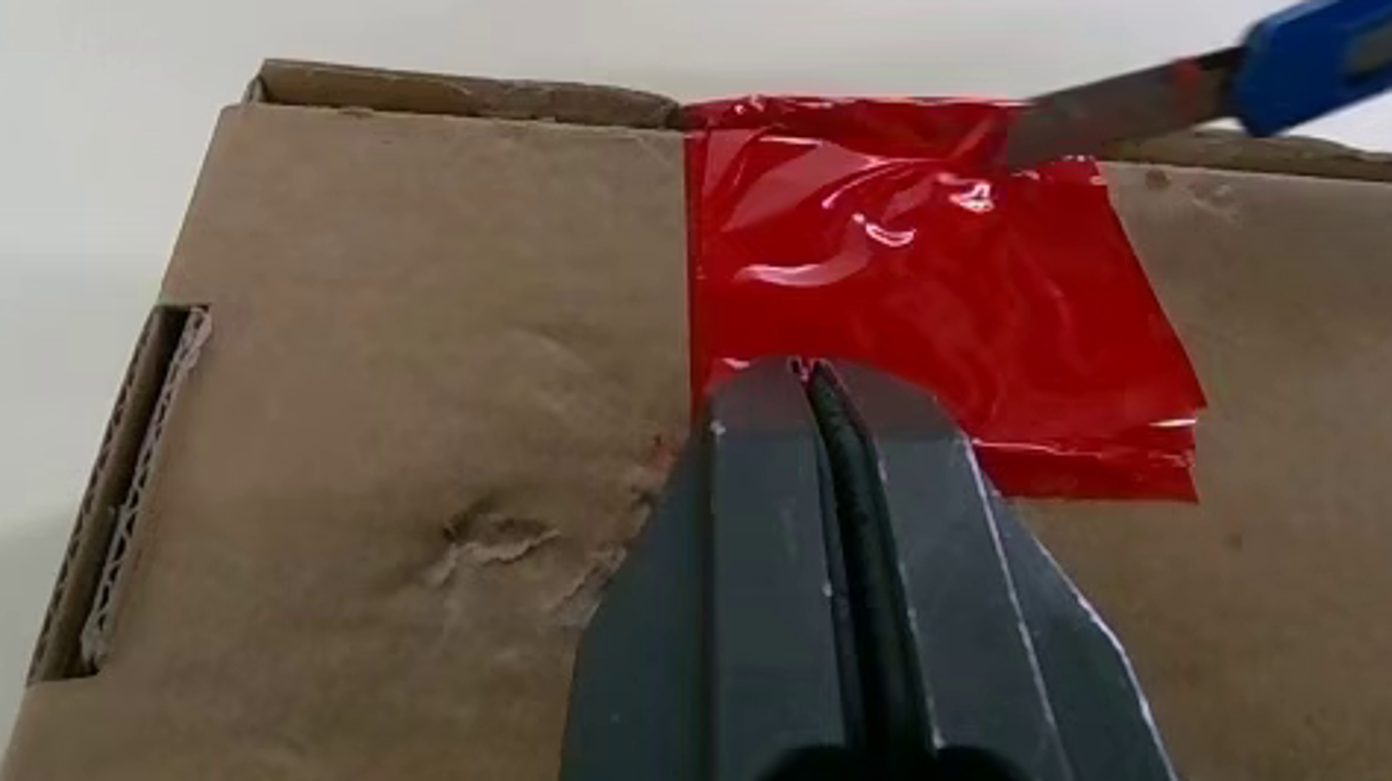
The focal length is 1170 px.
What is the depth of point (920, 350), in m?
0.12
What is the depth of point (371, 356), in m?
0.11
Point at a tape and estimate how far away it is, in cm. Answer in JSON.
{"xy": [950, 286], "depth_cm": 12.4}
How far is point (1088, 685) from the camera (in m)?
0.06
